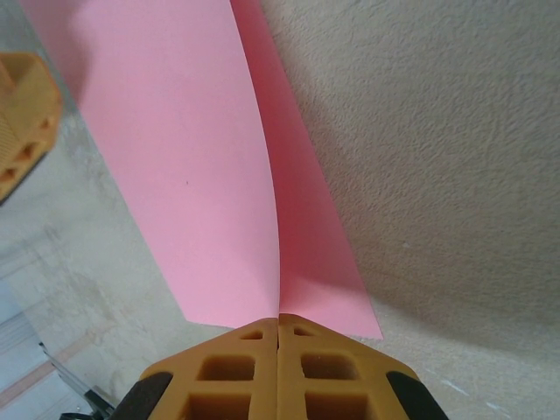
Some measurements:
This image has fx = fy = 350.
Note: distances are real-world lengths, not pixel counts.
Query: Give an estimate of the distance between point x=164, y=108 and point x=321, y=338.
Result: ~9 cm
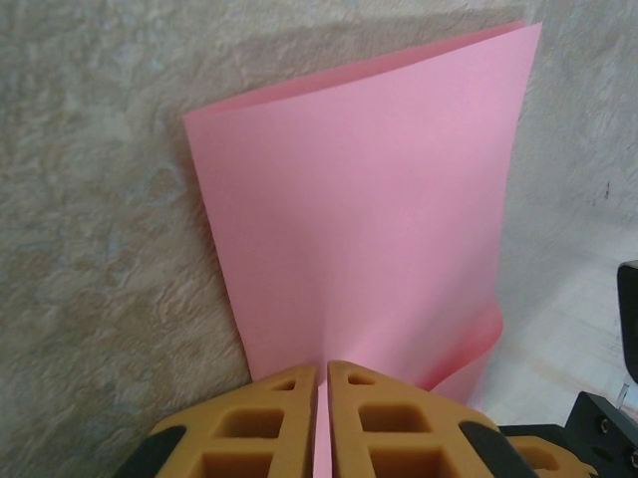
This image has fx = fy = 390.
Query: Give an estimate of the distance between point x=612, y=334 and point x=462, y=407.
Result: ~38 cm
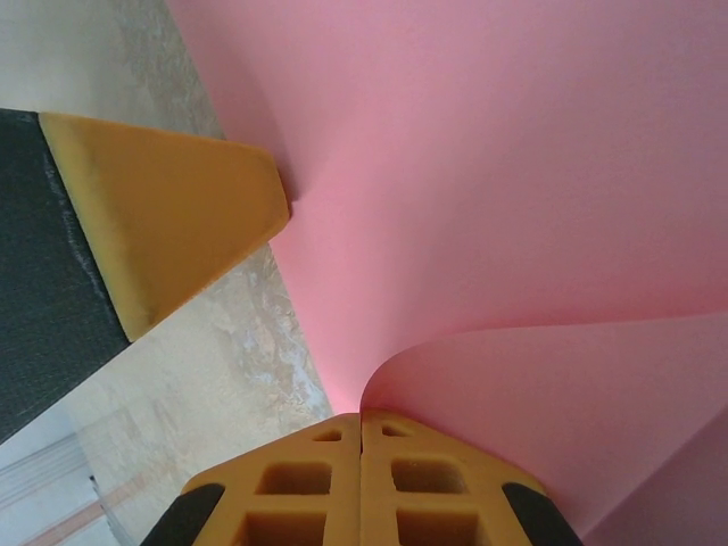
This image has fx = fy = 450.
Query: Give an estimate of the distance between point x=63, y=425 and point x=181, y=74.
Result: ~63 cm
